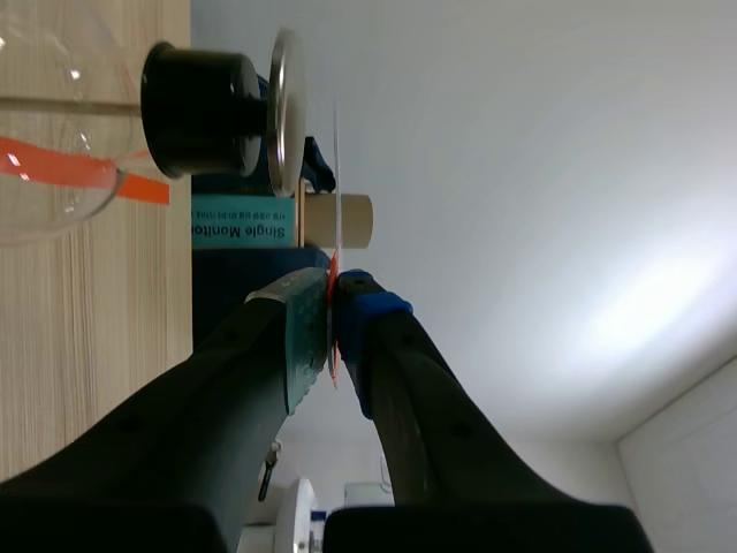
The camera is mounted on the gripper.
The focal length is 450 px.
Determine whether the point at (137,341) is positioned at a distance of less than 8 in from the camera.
No

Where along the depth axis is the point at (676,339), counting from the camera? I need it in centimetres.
The camera is 160.0 cm from the point at (676,339).

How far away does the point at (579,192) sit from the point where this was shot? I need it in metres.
1.096 m or so.

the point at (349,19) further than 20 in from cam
Yes

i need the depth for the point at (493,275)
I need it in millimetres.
The depth is 1343 mm.

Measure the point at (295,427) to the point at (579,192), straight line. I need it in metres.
Estimated: 1.800 m.

